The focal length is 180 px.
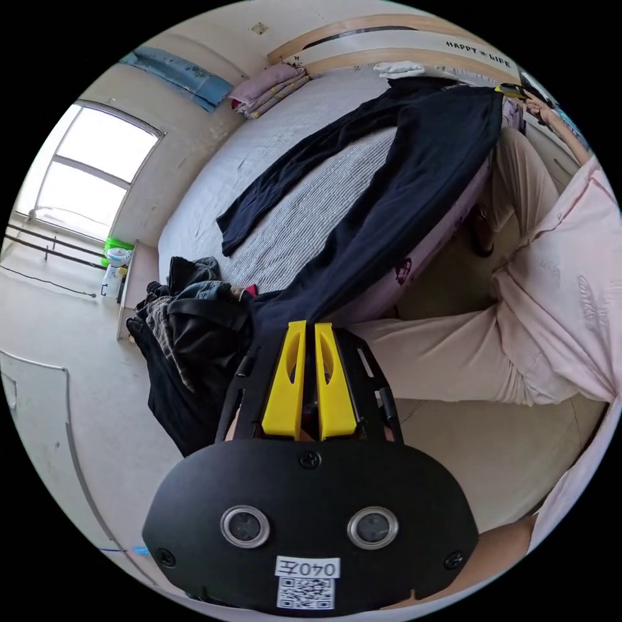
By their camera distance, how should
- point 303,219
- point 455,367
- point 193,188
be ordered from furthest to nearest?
point 193,188
point 303,219
point 455,367

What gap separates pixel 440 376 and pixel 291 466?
31.1 centimetres

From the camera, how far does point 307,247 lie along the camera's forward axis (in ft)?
1.46

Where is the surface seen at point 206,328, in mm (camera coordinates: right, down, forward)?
(-223, 22, 343)

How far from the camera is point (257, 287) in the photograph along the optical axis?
516mm

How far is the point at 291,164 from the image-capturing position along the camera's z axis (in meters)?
0.55

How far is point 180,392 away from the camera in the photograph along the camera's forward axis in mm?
375

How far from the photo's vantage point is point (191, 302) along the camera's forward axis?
0.34m

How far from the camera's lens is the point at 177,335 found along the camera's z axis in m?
0.34

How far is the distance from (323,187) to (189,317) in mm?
499

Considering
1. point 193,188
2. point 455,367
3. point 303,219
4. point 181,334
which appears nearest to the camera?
point 455,367

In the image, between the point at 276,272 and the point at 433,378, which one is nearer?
the point at 433,378

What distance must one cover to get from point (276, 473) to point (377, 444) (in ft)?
0.11

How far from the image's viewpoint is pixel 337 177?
0.44 metres

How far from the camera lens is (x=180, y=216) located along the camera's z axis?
129.1 centimetres

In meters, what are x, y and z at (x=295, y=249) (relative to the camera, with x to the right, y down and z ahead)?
(-0.047, -0.181, 0.463)

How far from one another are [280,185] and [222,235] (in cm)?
32.7

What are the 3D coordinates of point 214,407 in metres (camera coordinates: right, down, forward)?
(-0.230, 0.209, 0.360)

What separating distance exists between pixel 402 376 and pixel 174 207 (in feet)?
8.41

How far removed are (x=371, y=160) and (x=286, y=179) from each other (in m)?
0.31

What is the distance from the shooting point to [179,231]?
1.16 m

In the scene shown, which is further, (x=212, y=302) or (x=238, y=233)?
(x=238, y=233)

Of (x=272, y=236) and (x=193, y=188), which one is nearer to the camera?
(x=272, y=236)
